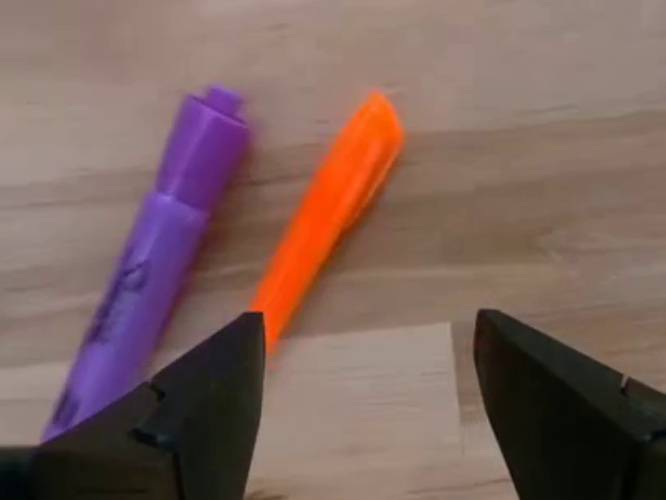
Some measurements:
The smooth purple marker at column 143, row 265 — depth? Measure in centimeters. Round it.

roughly 14cm

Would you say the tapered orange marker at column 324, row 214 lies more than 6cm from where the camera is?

yes

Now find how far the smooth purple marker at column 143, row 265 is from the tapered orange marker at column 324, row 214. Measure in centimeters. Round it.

roughly 5cm

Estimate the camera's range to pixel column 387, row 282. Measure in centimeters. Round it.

roughly 15cm

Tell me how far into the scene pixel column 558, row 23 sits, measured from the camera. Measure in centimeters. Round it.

roughly 13cm

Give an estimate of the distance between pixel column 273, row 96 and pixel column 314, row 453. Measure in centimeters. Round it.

roughly 11cm

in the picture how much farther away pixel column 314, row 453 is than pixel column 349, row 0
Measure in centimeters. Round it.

roughly 3cm

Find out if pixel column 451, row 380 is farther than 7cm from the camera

yes

